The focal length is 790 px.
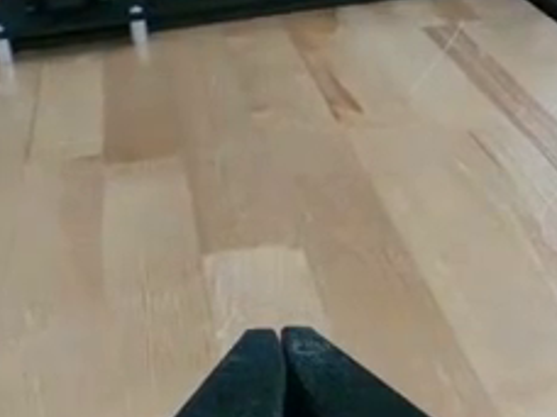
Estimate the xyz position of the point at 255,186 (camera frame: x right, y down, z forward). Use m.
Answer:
(-0.014, -0.012, 0.429)

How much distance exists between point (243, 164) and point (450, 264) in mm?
137

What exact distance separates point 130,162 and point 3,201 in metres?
0.077

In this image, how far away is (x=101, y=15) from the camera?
1.996 feet

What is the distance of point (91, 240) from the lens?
39.3cm

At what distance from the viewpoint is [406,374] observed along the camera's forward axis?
0.311 meters

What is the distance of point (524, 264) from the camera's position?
0.364 m

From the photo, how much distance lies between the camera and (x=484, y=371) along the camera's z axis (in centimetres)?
31.2

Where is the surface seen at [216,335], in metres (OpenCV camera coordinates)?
(-0.027, 0.054, 0.333)

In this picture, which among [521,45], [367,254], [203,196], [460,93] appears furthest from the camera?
[521,45]

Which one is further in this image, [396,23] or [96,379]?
[396,23]

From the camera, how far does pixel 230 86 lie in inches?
21.12

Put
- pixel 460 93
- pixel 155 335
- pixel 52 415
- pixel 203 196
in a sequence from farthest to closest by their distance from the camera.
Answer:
1. pixel 460 93
2. pixel 203 196
3. pixel 155 335
4. pixel 52 415

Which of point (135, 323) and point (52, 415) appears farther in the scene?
point (135, 323)

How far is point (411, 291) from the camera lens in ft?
1.155

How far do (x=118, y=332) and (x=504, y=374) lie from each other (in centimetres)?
15.6

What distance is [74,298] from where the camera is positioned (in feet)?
1.168

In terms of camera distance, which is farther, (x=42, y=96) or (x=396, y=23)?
(x=396, y=23)

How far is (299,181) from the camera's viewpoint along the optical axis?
0.432 metres

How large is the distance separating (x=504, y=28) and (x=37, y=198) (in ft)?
1.177

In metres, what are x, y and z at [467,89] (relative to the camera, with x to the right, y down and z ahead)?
(0.116, -0.075, 0.516)

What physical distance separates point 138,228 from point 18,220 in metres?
0.069

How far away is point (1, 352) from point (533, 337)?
22.0 centimetres
